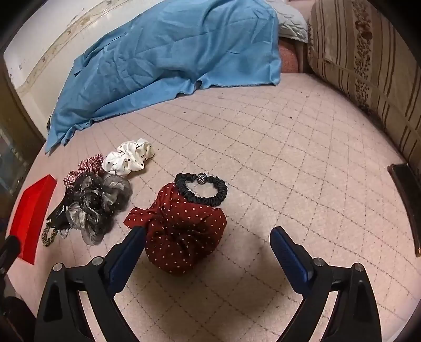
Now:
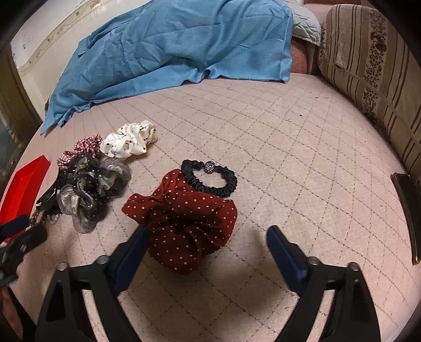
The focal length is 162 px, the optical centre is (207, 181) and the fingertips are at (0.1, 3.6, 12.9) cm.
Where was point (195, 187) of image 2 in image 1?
[188, 199]
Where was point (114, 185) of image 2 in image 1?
[116, 201]
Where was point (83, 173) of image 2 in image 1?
[88, 192]
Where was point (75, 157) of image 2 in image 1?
[80, 176]
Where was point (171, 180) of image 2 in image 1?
[166, 193]
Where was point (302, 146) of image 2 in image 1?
[292, 149]
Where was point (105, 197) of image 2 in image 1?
[110, 211]
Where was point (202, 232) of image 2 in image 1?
[194, 239]
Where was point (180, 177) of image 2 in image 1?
[174, 190]
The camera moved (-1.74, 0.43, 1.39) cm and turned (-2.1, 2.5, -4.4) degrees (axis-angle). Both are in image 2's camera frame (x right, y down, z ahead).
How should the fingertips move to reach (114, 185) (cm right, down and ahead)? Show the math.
In image 1: (116, 201)
Lens distortion: too large to triangulate
Depth by eye ≈ 16.2 cm
Right of the camera ≈ -10.7 cm
Down from the camera ≈ 0.5 cm
Offset = (right, down, depth) - fingertips = (-10.7, 0.5, 16.2) - (0.1, 3.6, 12.9) = (-10.8, -3.1, 3.3) cm
If I closed now, would that point be between the fingertips? no
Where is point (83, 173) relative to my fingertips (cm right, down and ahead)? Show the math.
In image 1: (88, 192)
Lens distortion: too large to triangulate
Depth by eye ≈ 14.1 cm
Right of the camera ≈ -13.9 cm
Down from the camera ≈ -0.9 cm
Offset = (right, down, depth) - fingertips = (-13.9, -0.9, 14.1) - (0.1, 3.6, 12.9) = (-14.0, -4.5, 1.2) cm
If I closed now, would that point be between the fingertips? no
